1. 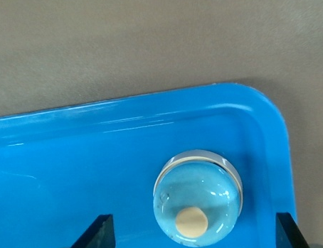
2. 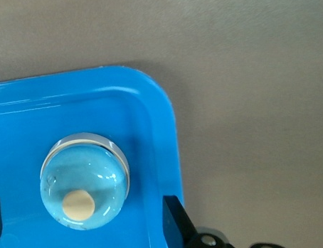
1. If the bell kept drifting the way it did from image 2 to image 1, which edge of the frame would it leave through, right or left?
right
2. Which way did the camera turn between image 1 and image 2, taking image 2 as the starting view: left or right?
left
